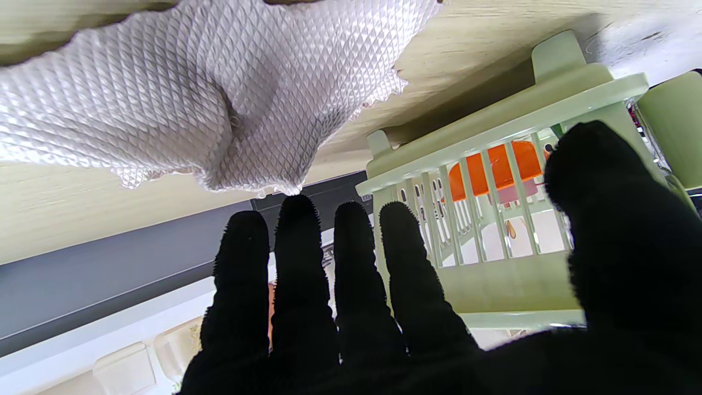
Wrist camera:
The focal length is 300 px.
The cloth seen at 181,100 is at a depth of 129 mm.
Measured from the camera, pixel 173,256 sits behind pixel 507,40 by 304 mm.
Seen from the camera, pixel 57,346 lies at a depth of 422 mm.
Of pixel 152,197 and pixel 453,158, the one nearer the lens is pixel 453,158.
